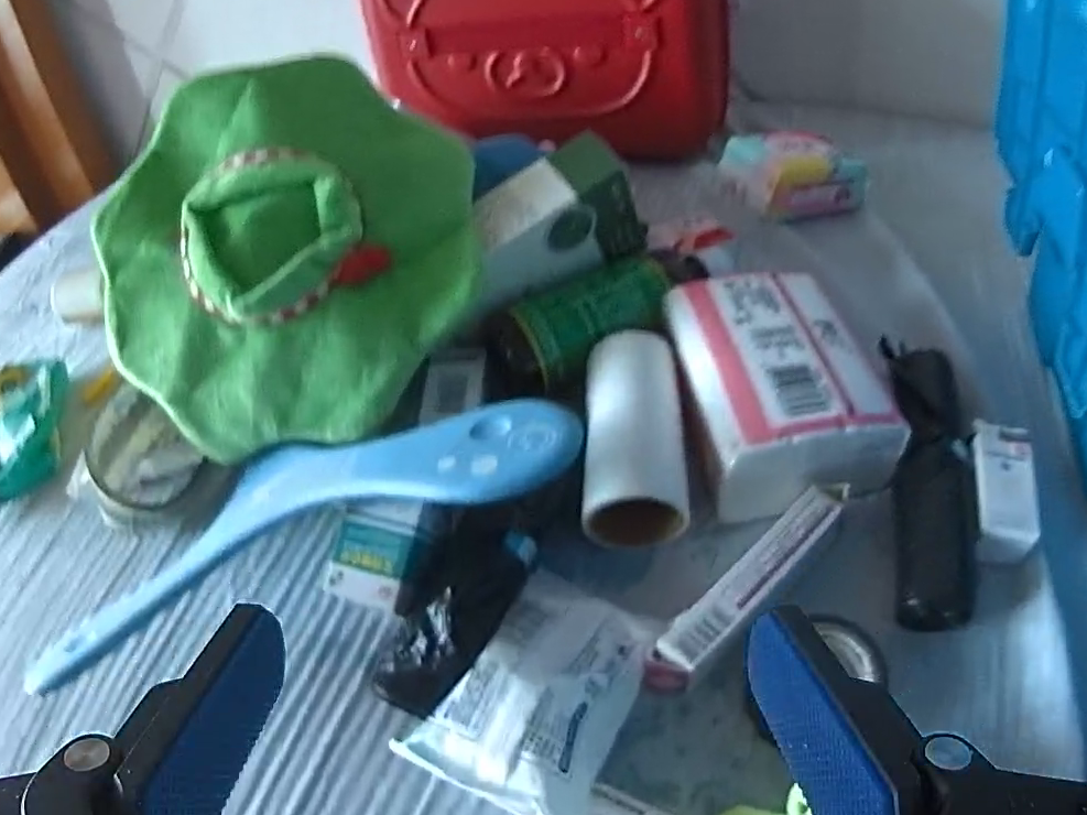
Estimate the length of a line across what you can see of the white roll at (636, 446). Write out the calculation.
True size: about 10.2 cm
Edge pixels: (636, 330), (636, 546)
Size in pixels = 546 - 330 = 216 px
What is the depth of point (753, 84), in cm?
59.4
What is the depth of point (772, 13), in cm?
53.3
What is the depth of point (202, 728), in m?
0.080
